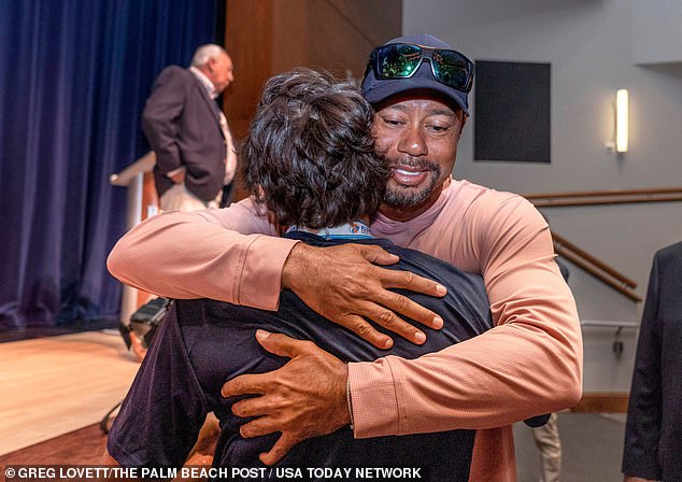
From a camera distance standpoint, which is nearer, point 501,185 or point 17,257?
point 17,257

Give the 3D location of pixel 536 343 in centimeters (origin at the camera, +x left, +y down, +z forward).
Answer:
(-26, 13, 88)

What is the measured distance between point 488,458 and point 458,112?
620 millimetres

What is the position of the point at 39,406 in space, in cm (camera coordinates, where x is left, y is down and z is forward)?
(101, 55, 225)

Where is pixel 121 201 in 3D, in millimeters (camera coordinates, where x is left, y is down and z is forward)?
(1919, -342, 5871)

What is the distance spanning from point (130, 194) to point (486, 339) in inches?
136

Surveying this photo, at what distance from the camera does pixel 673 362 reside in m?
1.37

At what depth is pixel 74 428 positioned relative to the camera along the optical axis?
2.02 meters

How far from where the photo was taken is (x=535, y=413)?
890 mm

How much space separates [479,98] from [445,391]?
6369mm

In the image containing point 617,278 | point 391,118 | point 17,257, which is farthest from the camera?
point 617,278

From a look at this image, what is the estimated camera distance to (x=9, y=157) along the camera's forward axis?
15.5 ft

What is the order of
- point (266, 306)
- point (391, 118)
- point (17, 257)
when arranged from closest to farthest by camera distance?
point (266, 306) < point (391, 118) < point (17, 257)

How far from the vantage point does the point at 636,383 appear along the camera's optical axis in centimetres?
147

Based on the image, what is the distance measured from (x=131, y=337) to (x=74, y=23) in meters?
3.44

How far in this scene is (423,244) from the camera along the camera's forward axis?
1.17m

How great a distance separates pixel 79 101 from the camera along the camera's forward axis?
5.31m

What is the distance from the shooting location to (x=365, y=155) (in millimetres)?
922

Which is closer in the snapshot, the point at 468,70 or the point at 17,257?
the point at 468,70

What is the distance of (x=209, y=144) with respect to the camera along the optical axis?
12.8ft

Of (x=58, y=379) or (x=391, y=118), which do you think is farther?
(x=58, y=379)

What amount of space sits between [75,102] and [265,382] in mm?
5040

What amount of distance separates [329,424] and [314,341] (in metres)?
0.11
